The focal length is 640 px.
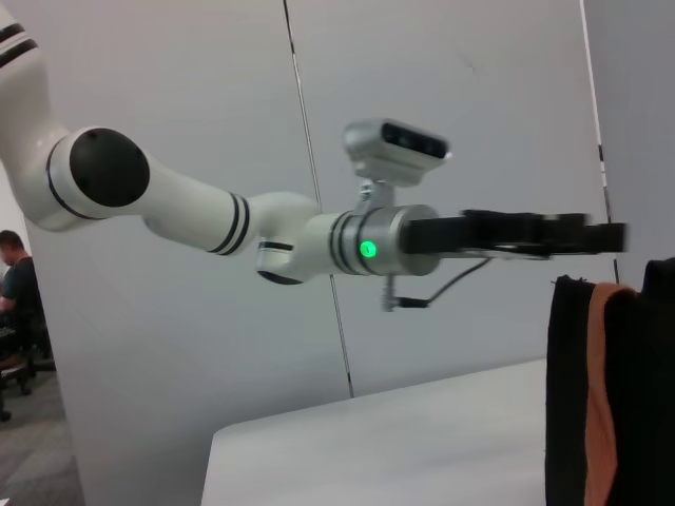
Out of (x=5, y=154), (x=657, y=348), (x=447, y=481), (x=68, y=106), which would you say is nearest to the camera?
(x=657, y=348)

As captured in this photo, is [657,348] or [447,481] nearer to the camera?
[657,348]

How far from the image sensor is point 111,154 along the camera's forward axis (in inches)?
17.47

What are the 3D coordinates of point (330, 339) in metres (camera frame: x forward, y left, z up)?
(0.893, 0.019, -0.119)

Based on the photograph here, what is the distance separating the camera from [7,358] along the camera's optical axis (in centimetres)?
421.0

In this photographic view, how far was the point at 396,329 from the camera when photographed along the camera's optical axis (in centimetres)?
90.2

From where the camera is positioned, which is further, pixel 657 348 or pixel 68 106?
pixel 68 106

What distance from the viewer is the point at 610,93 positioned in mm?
867

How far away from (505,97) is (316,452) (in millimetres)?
534

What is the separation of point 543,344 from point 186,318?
0.51m

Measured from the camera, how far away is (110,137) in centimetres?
44.7

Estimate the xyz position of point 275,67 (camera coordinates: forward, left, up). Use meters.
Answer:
(0.844, 0.090, 0.246)

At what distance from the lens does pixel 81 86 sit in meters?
0.82

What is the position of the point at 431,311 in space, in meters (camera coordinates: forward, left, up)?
(0.905, -0.124, -0.080)

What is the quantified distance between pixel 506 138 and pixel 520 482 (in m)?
0.49

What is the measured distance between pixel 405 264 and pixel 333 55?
480 mm

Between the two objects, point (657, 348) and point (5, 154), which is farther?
point (5, 154)

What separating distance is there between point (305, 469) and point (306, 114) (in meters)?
0.45

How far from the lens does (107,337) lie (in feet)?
2.82

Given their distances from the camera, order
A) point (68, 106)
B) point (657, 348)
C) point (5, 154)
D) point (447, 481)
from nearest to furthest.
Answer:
point (657, 348) < point (5, 154) < point (447, 481) < point (68, 106)

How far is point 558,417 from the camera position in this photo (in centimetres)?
38.6

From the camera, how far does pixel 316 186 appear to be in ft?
2.85

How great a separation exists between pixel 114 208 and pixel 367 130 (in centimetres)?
18.7
